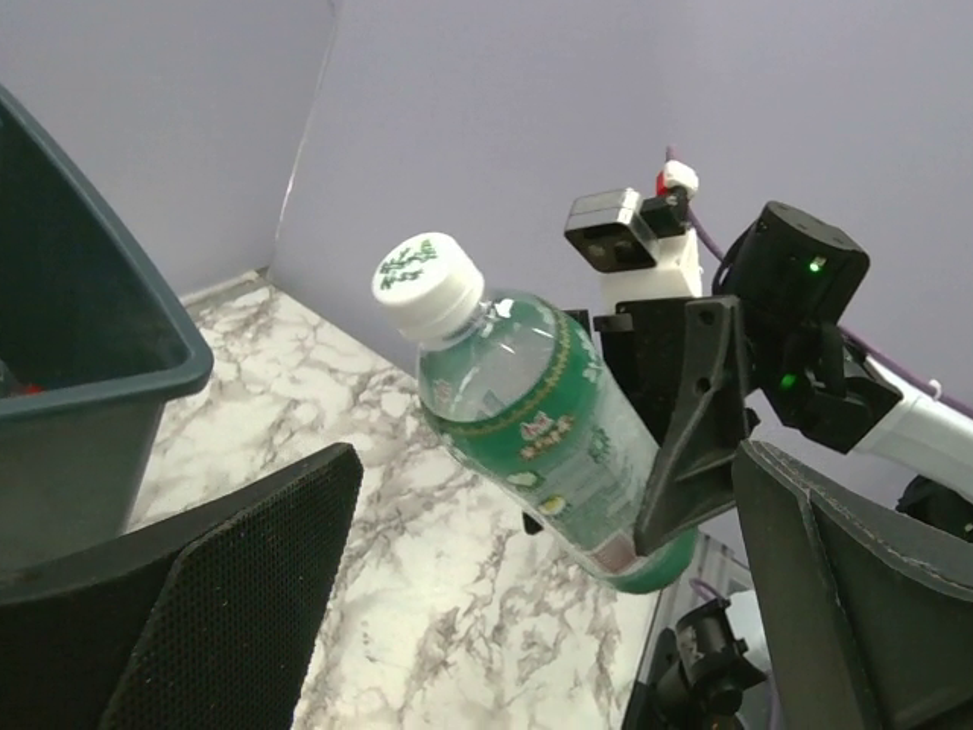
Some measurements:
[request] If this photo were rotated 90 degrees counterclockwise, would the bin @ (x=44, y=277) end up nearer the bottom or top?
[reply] Bottom.
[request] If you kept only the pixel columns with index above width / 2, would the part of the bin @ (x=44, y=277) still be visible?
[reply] No.
